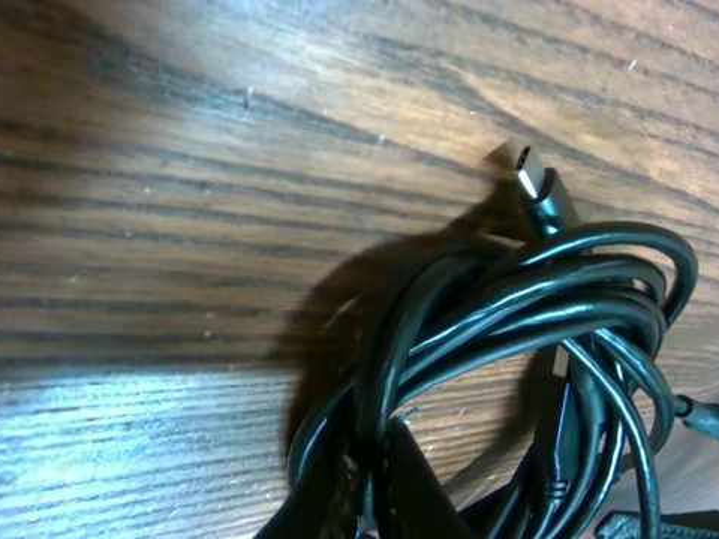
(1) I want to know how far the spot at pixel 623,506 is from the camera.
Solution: 0.237 m
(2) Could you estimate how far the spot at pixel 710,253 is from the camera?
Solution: 0.161 m
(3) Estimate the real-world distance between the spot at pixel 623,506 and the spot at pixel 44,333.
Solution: 0.267 m
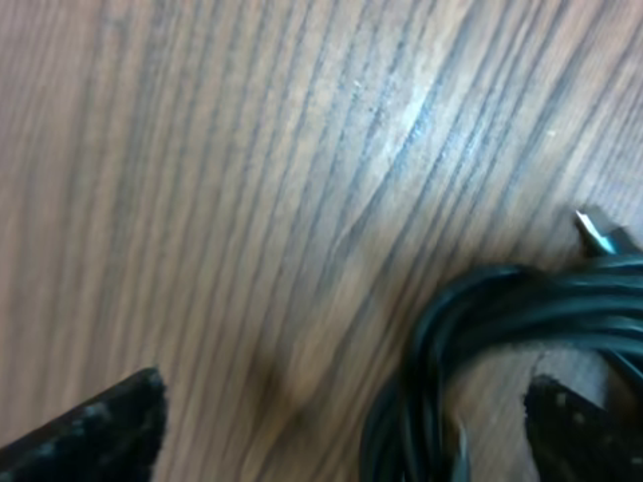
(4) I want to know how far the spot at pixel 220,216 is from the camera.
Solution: 0.143 m
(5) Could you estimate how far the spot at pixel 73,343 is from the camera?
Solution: 0.163 m
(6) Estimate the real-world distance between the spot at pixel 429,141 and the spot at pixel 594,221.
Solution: 0.050 m
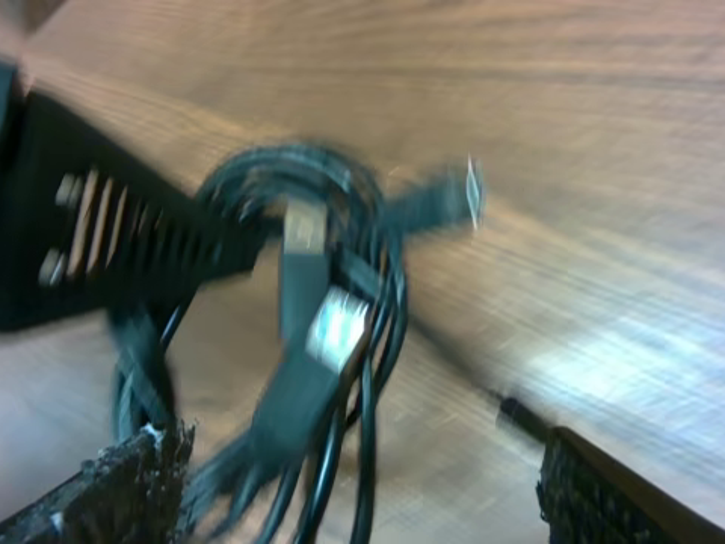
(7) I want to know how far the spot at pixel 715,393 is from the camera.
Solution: 0.189 m
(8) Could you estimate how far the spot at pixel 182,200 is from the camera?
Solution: 0.160 m
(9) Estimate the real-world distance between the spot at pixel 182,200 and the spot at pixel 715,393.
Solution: 0.212 m
